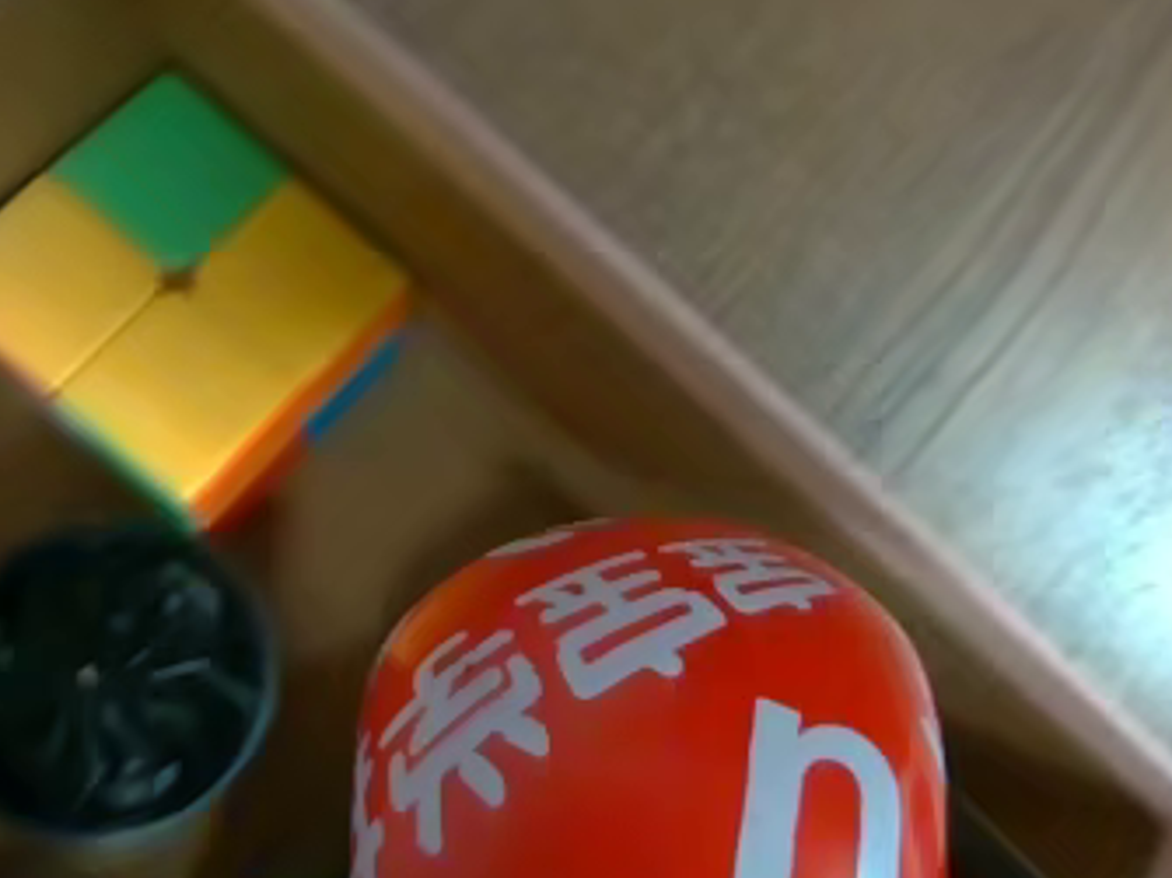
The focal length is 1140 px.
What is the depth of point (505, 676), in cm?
7.4
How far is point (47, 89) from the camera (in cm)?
15.6
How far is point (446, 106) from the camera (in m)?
0.135
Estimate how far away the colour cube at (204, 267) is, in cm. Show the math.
Real span ~ 5.0 cm
Edge pixels: (62, 418), (293, 174)
Apparent span = sqrt((293 - 62)**2 + (418 - 174)**2) = 336 px
Depth = focal length * real span / apparent span = 1140 * 5.0 / 336 = 17.0 cm
